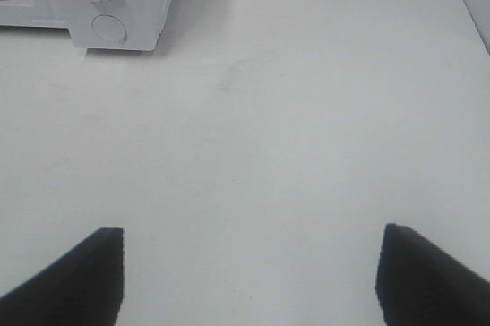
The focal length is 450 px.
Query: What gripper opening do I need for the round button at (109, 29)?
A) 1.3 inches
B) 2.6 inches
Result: A
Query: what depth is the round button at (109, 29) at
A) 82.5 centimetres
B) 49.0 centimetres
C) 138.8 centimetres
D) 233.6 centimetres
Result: B
